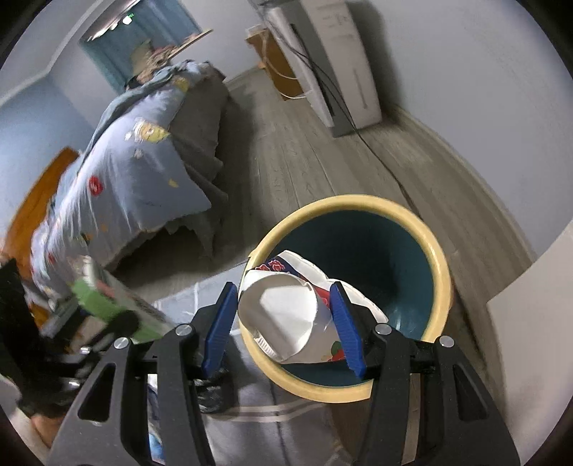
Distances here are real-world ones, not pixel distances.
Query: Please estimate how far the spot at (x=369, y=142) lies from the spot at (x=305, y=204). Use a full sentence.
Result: The spot at (x=369, y=142) and the spot at (x=305, y=204) are 0.350 m apart.
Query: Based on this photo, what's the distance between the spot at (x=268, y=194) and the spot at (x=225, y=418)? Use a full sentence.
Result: Going straight from the spot at (x=268, y=194) to the spot at (x=225, y=418) covers 0.700 m.
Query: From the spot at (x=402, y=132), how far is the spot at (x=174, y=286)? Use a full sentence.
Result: As the crow flies, the spot at (x=402, y=132) to the spot at (x=174, y=286) is 1.044 m.
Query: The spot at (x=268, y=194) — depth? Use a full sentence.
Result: In this image, the depth of the spot at (x=268, y=194) is roughly 0.791 m.
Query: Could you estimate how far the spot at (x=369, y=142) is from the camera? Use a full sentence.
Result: Along the camera's viewing axis, the spot at (x=369, y=142) is 0.718 m out.
